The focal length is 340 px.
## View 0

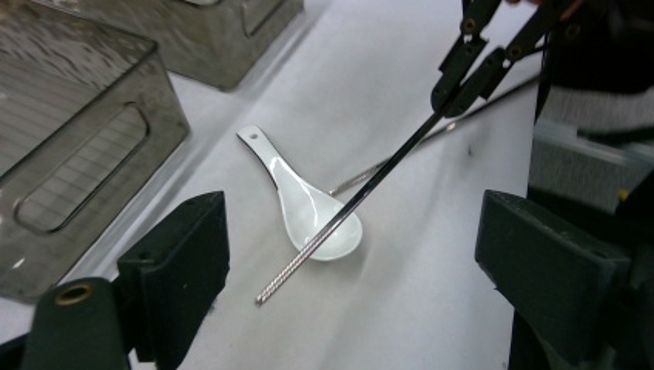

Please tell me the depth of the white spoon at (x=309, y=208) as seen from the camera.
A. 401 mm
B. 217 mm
B.
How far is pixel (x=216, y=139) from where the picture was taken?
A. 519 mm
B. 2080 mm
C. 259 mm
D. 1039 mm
C.
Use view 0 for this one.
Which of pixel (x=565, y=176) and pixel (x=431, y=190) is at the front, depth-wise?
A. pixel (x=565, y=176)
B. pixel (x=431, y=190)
B.
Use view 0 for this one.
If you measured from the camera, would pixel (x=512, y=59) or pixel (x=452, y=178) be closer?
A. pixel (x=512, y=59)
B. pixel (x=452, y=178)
A.
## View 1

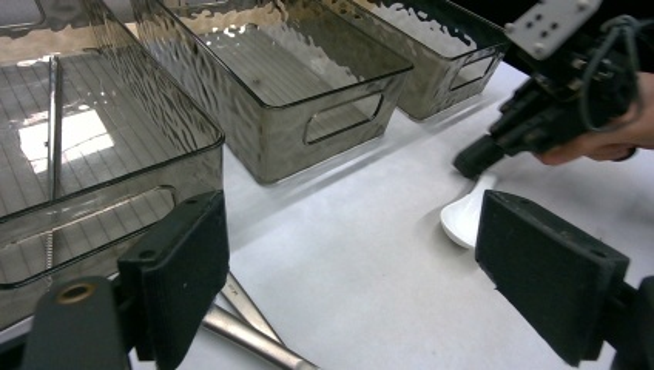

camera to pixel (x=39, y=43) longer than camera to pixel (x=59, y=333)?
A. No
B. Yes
B.
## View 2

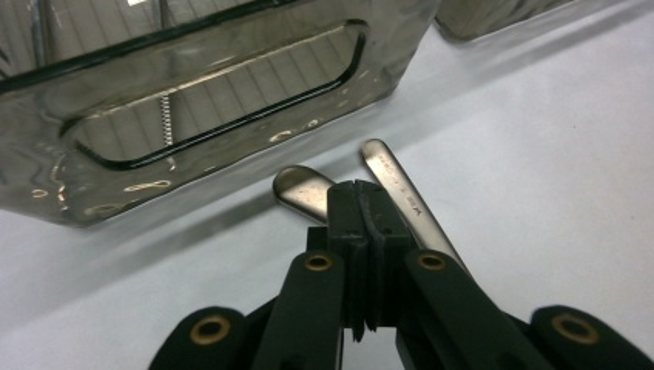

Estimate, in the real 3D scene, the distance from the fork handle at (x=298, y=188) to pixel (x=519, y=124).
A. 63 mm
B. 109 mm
B.
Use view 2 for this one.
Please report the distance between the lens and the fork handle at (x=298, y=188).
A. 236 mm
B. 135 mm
B.
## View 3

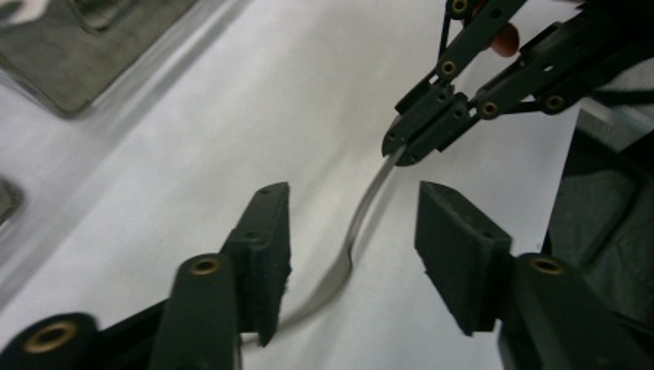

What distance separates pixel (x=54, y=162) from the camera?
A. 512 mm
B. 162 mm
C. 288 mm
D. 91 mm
B.
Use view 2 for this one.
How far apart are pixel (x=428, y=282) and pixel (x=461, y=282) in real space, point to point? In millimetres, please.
6 mm.
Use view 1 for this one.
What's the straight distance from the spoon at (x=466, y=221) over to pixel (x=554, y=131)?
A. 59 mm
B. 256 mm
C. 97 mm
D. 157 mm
C.
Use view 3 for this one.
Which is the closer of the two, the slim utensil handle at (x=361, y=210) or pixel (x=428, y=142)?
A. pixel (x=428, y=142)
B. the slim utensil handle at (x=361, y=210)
A.
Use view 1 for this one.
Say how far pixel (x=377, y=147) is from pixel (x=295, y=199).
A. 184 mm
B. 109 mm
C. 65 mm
B.
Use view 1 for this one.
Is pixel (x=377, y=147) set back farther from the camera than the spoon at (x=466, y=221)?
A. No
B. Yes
B.
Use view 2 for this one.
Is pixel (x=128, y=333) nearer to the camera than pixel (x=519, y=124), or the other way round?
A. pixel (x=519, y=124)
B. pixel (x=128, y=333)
B.
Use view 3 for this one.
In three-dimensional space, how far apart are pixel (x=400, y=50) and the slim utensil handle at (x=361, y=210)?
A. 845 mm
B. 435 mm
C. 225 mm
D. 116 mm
D.
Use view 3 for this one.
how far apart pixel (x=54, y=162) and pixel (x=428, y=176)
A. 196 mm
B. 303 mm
A.
